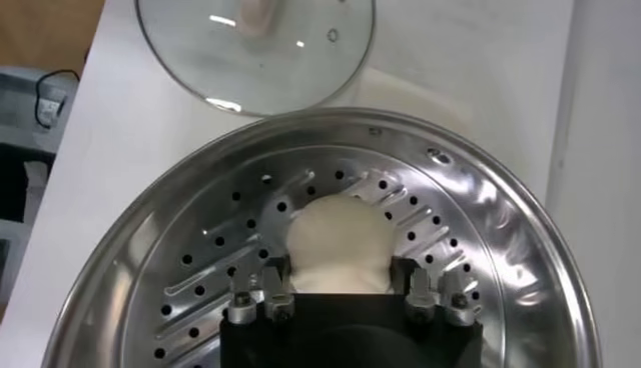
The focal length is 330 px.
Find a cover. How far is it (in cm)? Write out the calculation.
Position in the image: (255, 61)
Edge pixels: (157, 58), (365, 58)
Size in the image = 365 - 157 = 208 px
Actual size ~ 24.8 cm
Depth = focal length * actual size / size in the image = 330 * 24.8 / 208 = 39.3 cm
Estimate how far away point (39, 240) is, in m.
0.341
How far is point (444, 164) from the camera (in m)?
0.220
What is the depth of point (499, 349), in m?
0.245
